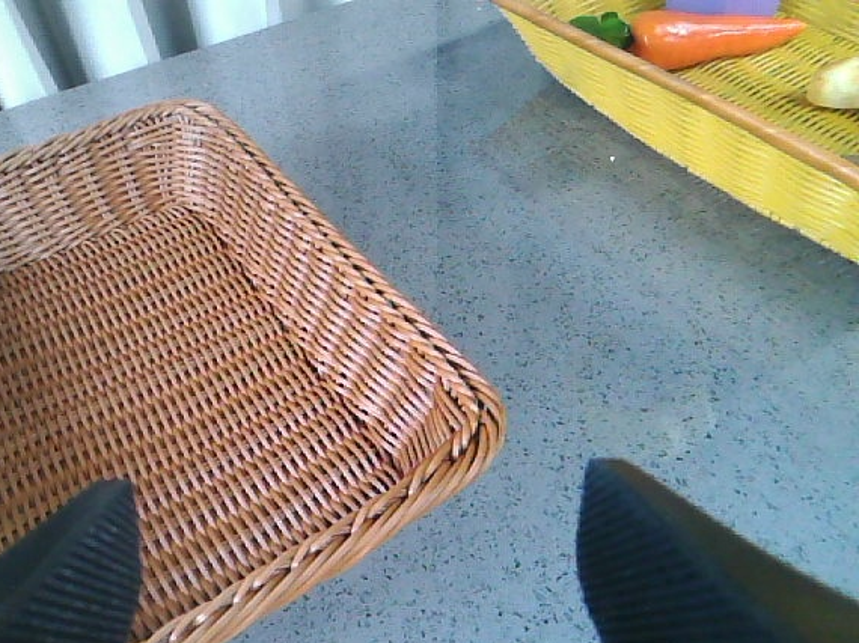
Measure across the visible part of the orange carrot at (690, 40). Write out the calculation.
True span ≈ 11.1 cm
Endpoints: (635, 38), (777, 45)
Span in the image = sqrt((777 - 635)^2 + (45 - 38)^2) = 142 px
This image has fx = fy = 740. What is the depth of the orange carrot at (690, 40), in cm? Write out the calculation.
Depth = focal length * true span / span in the image = 740 * 11.1 / 142 = 57.8 cm
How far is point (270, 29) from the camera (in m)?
0.683
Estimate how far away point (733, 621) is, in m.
0.071
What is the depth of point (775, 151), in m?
0.382
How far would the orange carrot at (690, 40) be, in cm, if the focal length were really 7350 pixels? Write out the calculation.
Depth = focal length * true span / span in the image = 7350 * 11.1 / 142 = 574.5 cm
